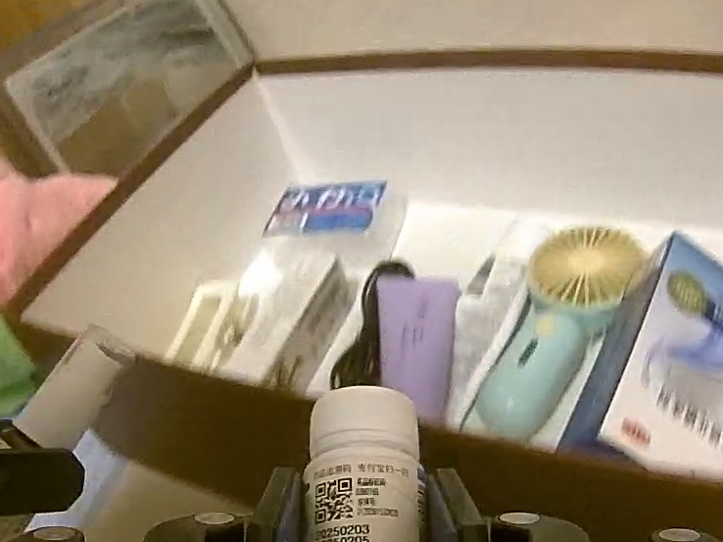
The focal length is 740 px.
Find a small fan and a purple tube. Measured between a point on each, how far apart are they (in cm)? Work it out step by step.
Small fan: pixel (586, 268), depth ≈ 35.9 cm
Purple tube: pixel (416, 312), depth ≈ 38.8 cm
Gap across the image ≈ 8.7 cm
Depth gap = 38.8 - 35.9 = 2.9 cm
Distance = √(gap across the image² + depth gap²) = √(8.7² + 2.9²) = 9.2 cm
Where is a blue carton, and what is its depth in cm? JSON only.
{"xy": [672, 383], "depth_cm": 26.9}
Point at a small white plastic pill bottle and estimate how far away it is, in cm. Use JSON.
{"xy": [362, 475], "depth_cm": 13.3}
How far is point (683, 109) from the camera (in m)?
0.349
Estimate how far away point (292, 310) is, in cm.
40.7
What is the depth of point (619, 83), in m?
0.357
